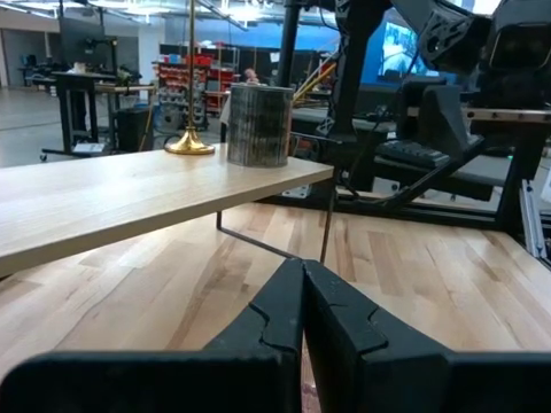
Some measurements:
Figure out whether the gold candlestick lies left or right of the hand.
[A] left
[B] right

[A]

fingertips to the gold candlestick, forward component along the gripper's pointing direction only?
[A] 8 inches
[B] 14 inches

[B]

